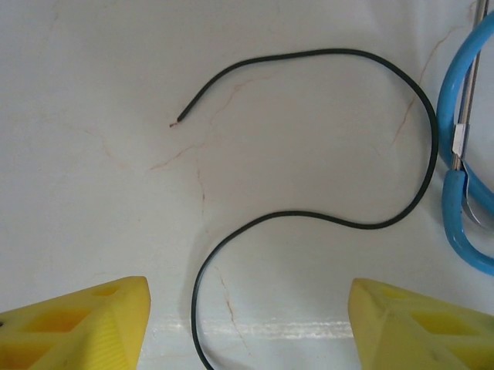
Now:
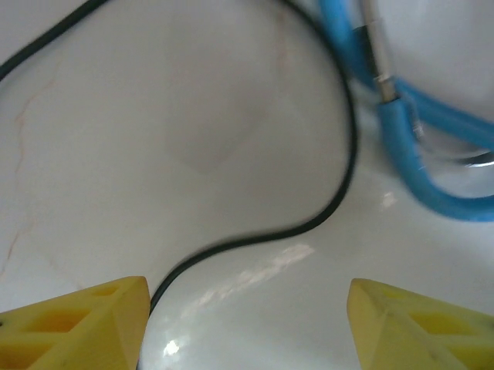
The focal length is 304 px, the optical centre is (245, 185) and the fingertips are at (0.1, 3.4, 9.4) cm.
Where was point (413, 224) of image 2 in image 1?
[439, 260]
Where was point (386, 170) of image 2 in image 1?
[436, 218]
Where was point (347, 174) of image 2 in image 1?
[409, 206]
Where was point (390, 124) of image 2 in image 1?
[451, 184]
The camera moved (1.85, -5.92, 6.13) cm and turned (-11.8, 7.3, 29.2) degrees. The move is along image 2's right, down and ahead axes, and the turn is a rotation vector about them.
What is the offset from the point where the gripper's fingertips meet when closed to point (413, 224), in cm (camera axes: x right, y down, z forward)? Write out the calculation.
In image 1: (439, 260)
Lens distortion: small
With the camera's turn undone = (439, 260) rotated by (11.8, -7.3, -29.2) degrees = (386, 109)
Shift in y = 109 - 224 = -115 px
Pixels from centre = 109 - 185 = -76 px
Depth = (focal length * move down - pixels from centre * move ahead) / shift = (304 * (-5.92) - (-76) * 6.13) / (-115) = (-1799.68 - (-465.88)) / (-115) = -1333.8 / (-115) = 11.6 cm
Right of the camera = (x - centre x) * depth / focal length = (413 - 245) * 11.6 / 304 = 6.4 cm
Down from the camera = (y - centre y) * depth / focal length = (224 - 185) * 11.6 / 304 = 1.5 cm
From the fingertips = (right, down, depth) - fingertips = (6.4, 1.5, 11.6) - (0.1, 3.4, 9.4) = (6.3, -1.9, 2.2) cm
Between the fingers? no
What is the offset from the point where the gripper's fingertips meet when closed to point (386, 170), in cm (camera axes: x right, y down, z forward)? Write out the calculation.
In image 1: (436, 218)
Lens distortion: small
With the camera's turn undone = (436, 218) rotated by (11.8, -7.3, -29.2) degrees = (369, 73)
Shift in y = 73 - 170 = -97 px
Pixels from centre = 73 - 185 = -112 px
Depth = (focal length * move down - pixels from centre * move ahead) / shift = (304 * (-5.92) - (-112) * 6.13) / (-97) = (-1799.68 - (-686.56)) / (-97) = -1113.12 / (-97) = 11.5 cm
Right of the camera = (x - centre x) * depth / focal length = (386 - 245) * 11.5 / 304 = 5.3 cm
Down from the camera = (y - centre y) * depth / focal length = (170 - 185) * 11.5 / 304 = -0.6 cm
From the fingertips = (right, down, depth) - fingertips = (5.3, -0.6, 11.5) - (0.1, 3.4, 9.4) = (5.2, -4.0, 2.1) cm
Between the fingers? no
